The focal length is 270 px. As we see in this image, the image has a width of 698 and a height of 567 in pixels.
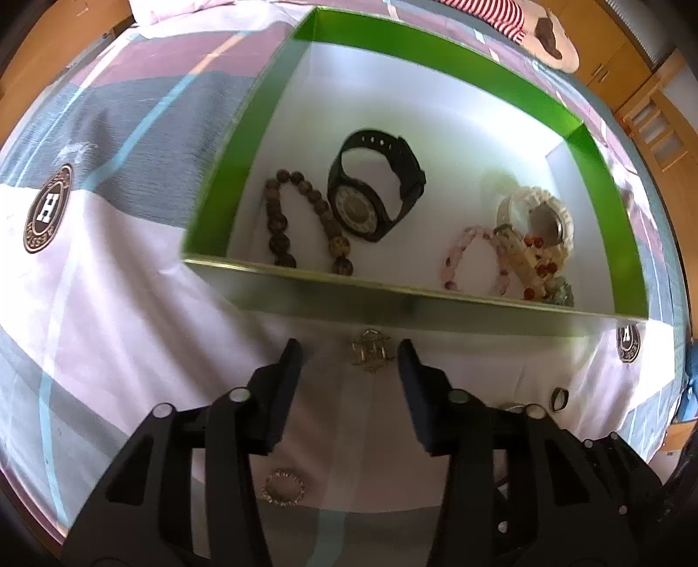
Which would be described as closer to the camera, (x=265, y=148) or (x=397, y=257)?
(x=265, y=148)

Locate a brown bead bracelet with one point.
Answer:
(279, 217)

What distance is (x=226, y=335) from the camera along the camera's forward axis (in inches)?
4.71

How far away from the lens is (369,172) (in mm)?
163

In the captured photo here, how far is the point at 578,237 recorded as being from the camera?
0.185 metres

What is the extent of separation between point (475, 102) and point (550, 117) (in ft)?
0.276

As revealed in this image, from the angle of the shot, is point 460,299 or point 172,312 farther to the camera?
point 172,312

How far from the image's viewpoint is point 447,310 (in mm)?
82

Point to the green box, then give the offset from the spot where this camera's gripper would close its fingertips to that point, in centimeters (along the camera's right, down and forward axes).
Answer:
[244,144], offset (-4.0, -8.6, -4.2)

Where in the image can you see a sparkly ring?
(284, 486)

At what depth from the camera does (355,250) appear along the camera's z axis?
0.472ft

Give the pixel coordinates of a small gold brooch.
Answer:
(371, 351)

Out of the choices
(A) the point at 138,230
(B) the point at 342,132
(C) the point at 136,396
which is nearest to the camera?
(C) the point at 136,396

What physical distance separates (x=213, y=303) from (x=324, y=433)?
0.278 ft

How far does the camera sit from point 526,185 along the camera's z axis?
19.8 centimetres

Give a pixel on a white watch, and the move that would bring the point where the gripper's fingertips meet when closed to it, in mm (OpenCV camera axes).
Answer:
[541,214], offset (145, -82, 29)

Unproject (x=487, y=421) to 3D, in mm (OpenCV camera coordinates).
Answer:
(40, 42, 63)

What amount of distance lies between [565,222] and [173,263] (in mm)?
250

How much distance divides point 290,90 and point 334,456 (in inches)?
8.36

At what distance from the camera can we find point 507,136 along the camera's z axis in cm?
21.1

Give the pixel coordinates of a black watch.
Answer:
(374, 192)

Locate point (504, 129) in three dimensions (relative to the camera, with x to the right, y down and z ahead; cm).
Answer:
(15.5, -14.8, 20.5)

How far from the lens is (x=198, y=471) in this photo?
9.2 cm
